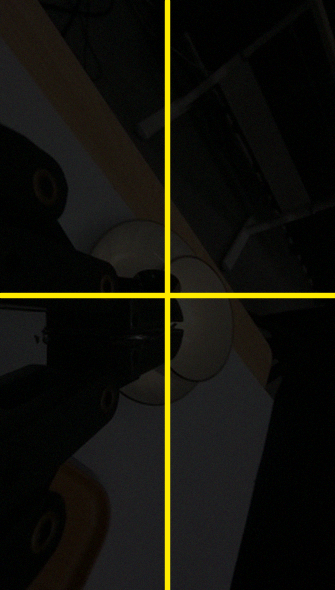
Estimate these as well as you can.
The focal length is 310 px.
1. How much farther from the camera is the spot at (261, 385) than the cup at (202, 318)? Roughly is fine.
7 in
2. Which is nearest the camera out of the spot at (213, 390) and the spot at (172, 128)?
the spot at (213, 390)
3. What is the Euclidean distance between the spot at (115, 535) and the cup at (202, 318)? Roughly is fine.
8 in
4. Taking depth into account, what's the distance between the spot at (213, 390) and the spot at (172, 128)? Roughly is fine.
55 in
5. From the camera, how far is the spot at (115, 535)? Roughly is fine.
10 in
